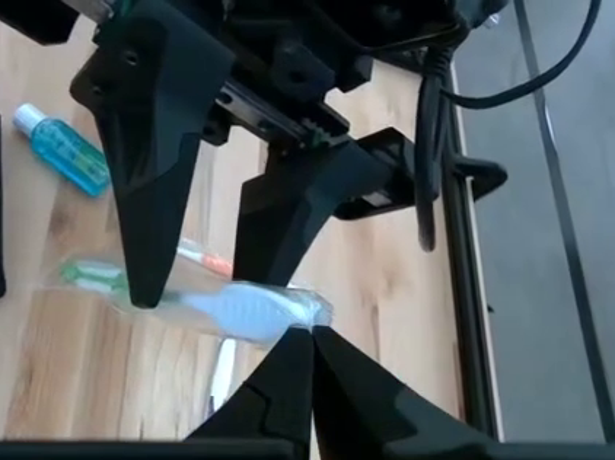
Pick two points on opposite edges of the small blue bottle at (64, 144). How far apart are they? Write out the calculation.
True size ≈ 3.4 cm
Opposite edges: (50, 163), (75, 132)
Apparent size = √((75 − 50)² + (163 − 132)²) = 40 px
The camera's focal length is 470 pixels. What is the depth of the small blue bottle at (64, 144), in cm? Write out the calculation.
Distance from the camera = focal length × true size ÷ apparent size = 470 × 3.4 ÷ 40 = 40.0 cm
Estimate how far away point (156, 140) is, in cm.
13.3
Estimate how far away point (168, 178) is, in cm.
13.5
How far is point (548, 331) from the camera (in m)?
1.772
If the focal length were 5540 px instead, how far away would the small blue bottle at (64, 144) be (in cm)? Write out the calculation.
Distance from the camera = focal length × true size ÷ apparent size = 5540 × 3.4 ÷ 40 = 470.9 cm
